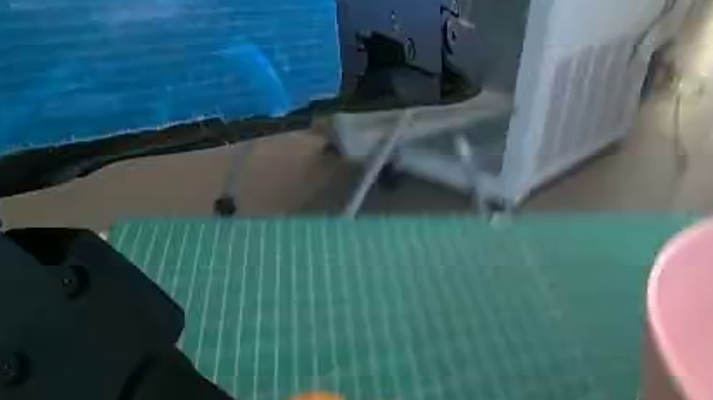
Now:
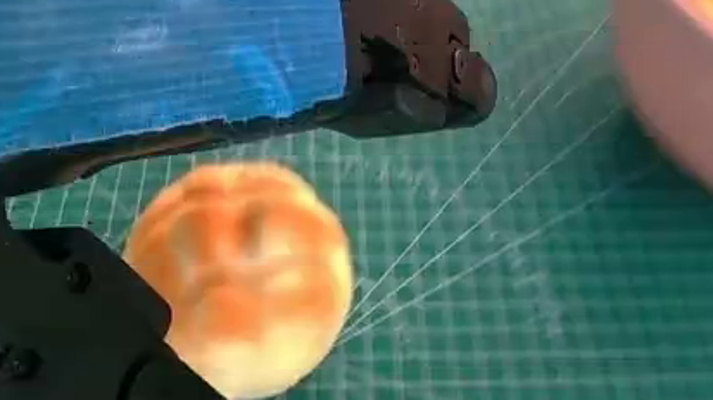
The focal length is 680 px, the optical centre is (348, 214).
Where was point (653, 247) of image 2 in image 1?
out of view
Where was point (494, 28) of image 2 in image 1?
out of view
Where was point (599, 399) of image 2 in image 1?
out of view
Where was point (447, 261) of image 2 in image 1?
out of view
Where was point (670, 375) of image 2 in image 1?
out of view
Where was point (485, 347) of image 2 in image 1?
out of view
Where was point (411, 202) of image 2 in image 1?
out of view
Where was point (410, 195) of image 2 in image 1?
out of view
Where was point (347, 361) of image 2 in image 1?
out of view
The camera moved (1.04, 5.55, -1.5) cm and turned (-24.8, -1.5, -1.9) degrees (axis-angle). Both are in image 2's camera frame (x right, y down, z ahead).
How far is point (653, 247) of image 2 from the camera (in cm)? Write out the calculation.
Same point in image 1: out of view, so can't triangulate
Estimated depth ~ 26.0 cm
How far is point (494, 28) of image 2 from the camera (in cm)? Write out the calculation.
Same point in image 1: out of view, so can't triangulate
Estimated depth ~ 32.6 cm
